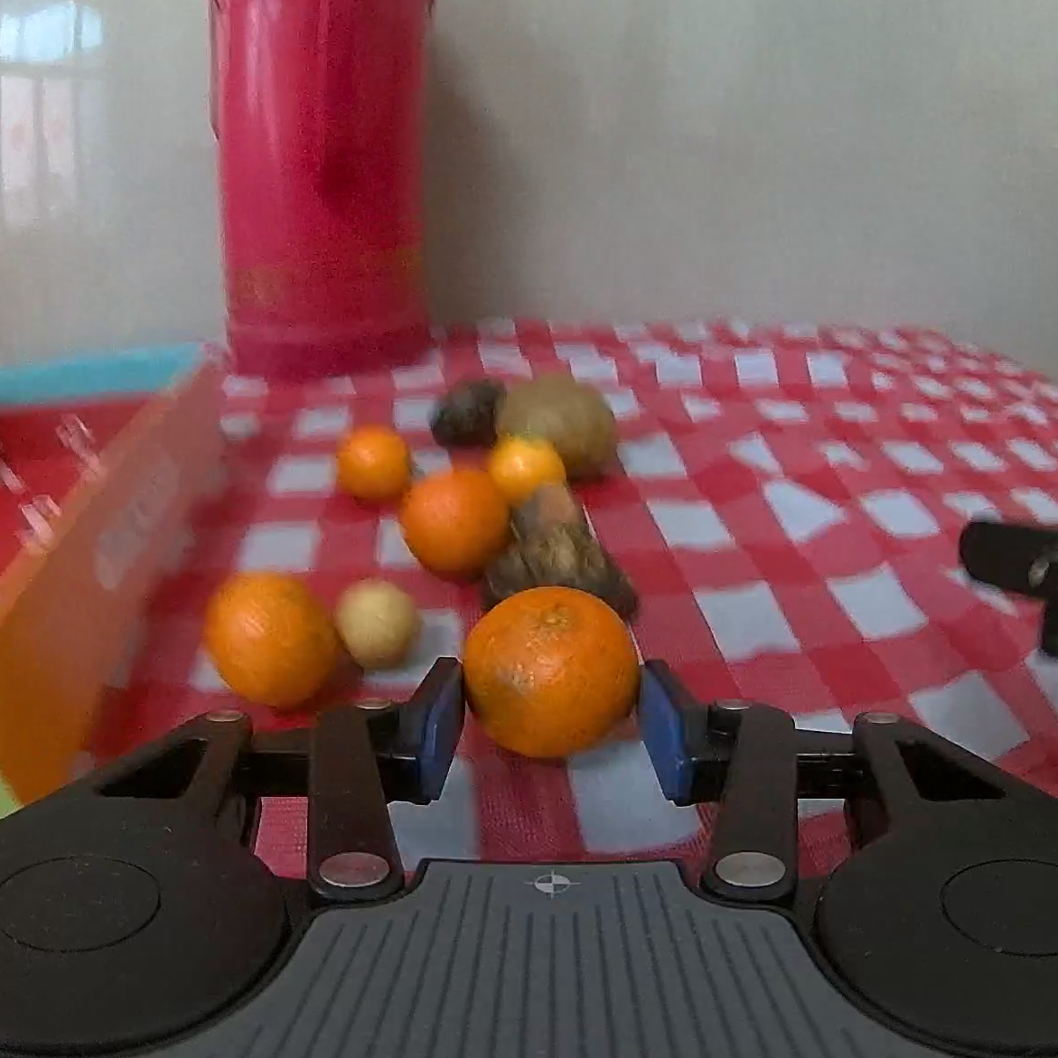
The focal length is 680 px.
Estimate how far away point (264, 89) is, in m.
0.32
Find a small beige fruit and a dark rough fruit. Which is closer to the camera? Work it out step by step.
Small beige fruit: pixel (378, 622), depth ≈ 18.5 cm
Dark rough fruit: pixel (558, 562), depth ≈ 20.6 cm
Comparison: 18.5 < 20.6
Answer: small beige fruit
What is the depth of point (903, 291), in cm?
60.6
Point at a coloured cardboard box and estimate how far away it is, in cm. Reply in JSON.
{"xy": [57, 603], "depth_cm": 14.9}
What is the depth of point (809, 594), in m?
0.24
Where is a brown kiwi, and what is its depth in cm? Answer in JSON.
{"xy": [558, 426], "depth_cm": 28.7}
